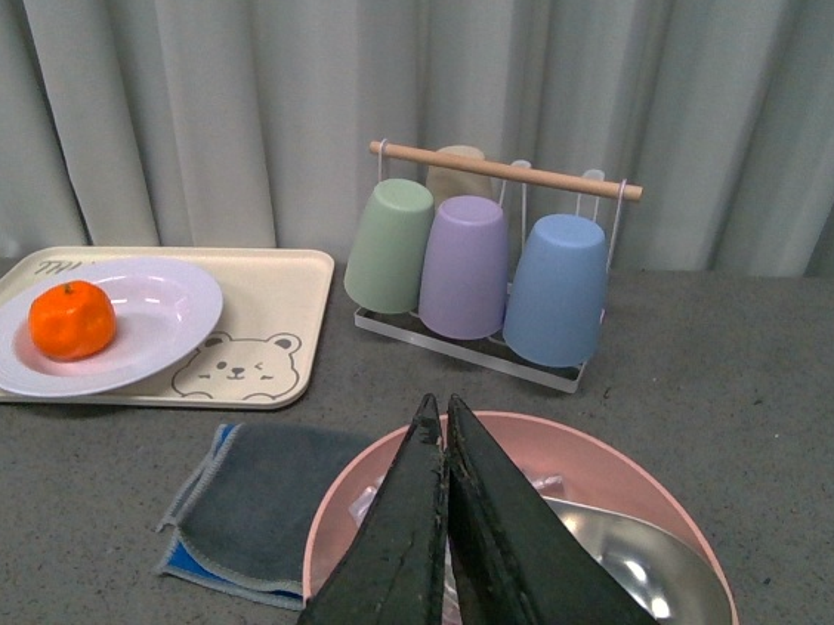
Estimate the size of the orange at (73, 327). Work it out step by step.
Real size ≈ 6.9 cm
Endpoints: (60, 286), (83, 356)
Size in pixels = sqrt((83 - 60)^2 + (356 - 286)^2) = 74 px
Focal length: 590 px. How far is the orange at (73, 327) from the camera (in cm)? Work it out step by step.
Distance from the camera = focal length * real size / size in pixels = 590 * 6.9 / 74 = 55.0 cm
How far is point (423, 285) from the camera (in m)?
0.515
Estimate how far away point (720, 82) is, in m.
0.612
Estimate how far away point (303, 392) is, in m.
0.529
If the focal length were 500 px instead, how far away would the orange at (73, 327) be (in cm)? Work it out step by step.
Distance from the camera = focal length * real size / size in pixels = 500 * 6.9 / 74 = 46.6 cm
